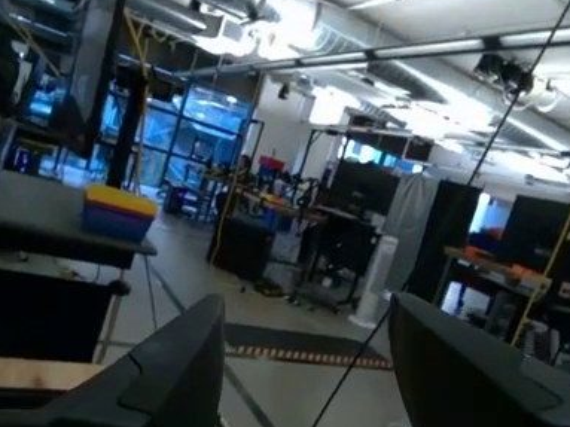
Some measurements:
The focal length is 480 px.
Estimate how far from the lens pixel 319,287 is. Give it in meters. Answer in JSON.
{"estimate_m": 4.98}
What is the depth separation between pixel 530,212 and pixel 384,11, the farther of the two (meters)? Answer in JSON.
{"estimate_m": 1.77}
how far away is pixel 551,155 from pixel 215,140
Give it in meters. Answer in JSON.
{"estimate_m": 3.47}
How far away does pixel 215,140 sit from the point where this was shot (meters)? Answer in JSON.
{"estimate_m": 5.46}
